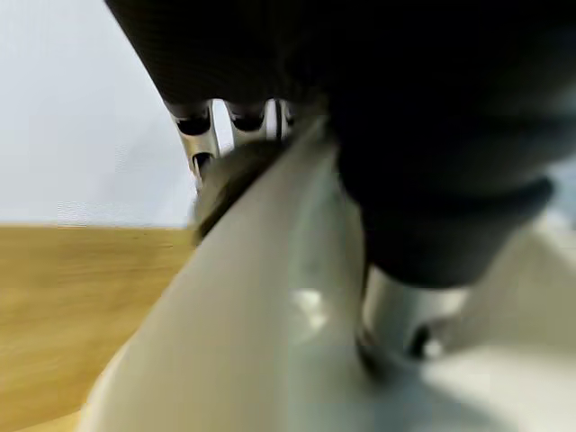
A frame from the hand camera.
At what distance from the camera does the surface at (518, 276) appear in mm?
I'd say 80 millimetres.
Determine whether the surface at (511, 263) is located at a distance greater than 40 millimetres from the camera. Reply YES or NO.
YES
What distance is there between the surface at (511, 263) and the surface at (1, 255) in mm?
Around 145 millimetres, point to point.
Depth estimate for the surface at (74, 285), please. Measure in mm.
About 87 millimetres from the camera.
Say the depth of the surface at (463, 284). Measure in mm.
Maybe 62 millimetres.
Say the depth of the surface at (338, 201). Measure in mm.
77 millimetres.
